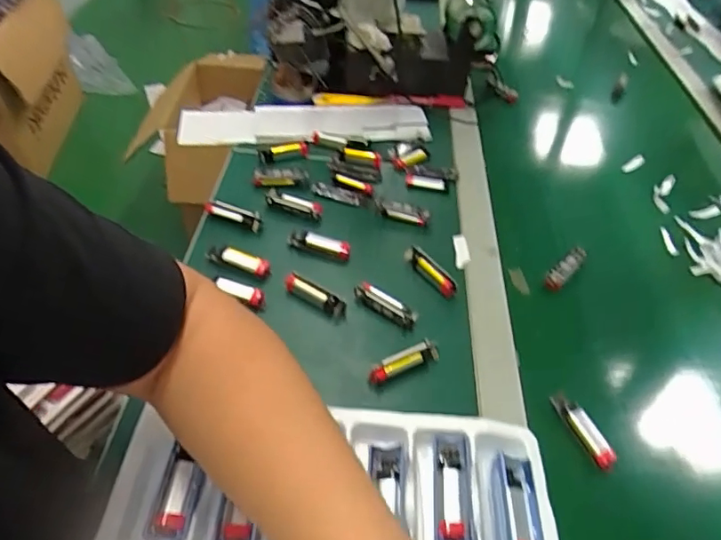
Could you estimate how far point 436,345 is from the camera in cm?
49.0

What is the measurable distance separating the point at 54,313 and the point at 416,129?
62.1 centimetres

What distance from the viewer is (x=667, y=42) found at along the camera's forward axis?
3.773 feet

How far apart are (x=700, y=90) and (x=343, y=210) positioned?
0.828m

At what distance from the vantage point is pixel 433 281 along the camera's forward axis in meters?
0.549

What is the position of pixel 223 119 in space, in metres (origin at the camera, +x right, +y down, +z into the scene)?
(-0.198, -0.219, 0.778)

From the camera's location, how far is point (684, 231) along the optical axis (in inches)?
27.11

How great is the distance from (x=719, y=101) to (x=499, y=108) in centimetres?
48.6

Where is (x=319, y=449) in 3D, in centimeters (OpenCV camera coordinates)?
(-2.3, 10.1, 29.9)

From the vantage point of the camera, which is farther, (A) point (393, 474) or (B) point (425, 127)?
(B) point (425, 127)

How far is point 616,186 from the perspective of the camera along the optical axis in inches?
31.06

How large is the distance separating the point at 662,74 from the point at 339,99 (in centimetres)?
69.3

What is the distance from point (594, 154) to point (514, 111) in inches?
51.03

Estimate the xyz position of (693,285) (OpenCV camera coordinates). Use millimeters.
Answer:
(398, 19, 614)

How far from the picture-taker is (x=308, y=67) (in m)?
0.835

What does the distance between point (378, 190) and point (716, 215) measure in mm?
468

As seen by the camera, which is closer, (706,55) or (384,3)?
(384,3)

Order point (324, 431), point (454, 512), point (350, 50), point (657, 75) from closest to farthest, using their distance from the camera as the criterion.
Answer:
point (324, 431) → point (454, 512) → point (350, 50) → point (657, 75)

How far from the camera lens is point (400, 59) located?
2.761ft

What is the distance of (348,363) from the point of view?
0.487 meters

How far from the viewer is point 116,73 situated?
2.512 meters

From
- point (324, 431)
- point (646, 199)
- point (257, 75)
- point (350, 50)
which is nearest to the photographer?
point (324, 431)

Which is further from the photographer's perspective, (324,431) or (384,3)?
(384,3)
